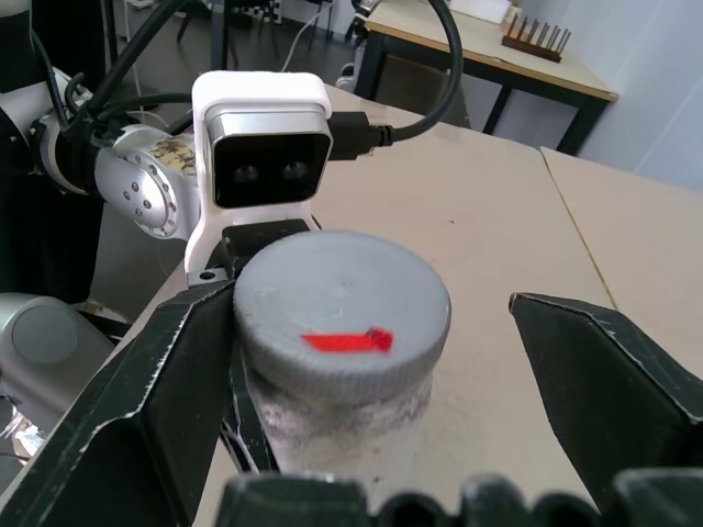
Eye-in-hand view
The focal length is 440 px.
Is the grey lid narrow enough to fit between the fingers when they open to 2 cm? Nope
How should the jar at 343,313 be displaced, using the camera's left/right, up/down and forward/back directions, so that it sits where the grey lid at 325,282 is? 0.4 cm to the left, 0.6 cm up, 0.8 cm forward
